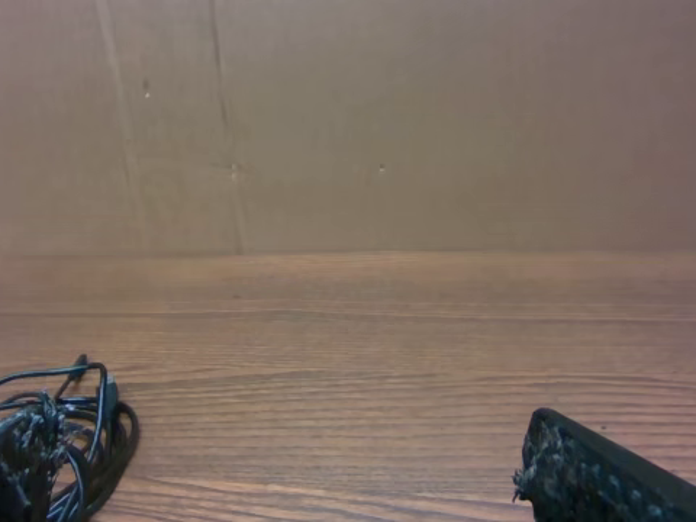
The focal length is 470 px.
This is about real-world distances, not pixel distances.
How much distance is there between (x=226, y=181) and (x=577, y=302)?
17.09 inches

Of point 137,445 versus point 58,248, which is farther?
point 58,248

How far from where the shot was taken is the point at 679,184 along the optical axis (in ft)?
1.959

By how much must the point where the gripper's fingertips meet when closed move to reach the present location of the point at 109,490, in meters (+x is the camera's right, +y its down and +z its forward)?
(-0.148, 0.119, 0.202)

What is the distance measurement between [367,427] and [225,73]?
440 mm

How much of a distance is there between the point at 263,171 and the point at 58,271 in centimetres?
32.2

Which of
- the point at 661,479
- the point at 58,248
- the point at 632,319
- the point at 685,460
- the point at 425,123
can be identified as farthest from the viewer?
the point at 58,248

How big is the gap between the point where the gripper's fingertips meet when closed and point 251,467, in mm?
253

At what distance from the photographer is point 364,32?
1.770 ft

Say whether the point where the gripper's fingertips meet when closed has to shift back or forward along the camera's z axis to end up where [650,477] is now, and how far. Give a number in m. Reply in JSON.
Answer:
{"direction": "back", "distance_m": 0.023}

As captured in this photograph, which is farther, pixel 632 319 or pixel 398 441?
pixel 632 319

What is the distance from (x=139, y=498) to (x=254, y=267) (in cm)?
34.6

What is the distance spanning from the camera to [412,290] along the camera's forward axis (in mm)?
540

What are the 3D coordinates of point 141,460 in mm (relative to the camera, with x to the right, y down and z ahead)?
(-148, 143, 321)

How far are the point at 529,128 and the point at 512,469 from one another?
1.325 feet

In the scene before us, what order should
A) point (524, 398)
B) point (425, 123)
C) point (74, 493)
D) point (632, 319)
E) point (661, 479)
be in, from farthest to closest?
point (425, 123) → point (632, 319) → point (524, 398) → point (74, 493) → point (661, 479)

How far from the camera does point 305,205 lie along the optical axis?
62.1cm

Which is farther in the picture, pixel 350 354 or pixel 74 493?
pixel 350 354

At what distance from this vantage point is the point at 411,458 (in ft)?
1.064

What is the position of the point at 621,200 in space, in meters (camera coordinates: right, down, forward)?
(0.330, -0.073, 0.607)

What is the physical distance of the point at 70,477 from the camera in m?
0.305

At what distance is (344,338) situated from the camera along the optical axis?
0.455m

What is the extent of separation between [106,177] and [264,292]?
11.23 inches

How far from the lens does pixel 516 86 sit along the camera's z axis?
0.558 metres

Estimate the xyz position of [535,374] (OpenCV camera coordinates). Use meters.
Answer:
(0.152, 0.093, 0.403)

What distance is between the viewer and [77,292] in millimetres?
560

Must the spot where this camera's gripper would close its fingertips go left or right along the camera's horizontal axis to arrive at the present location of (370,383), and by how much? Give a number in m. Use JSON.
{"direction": "right", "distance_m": 0.028}
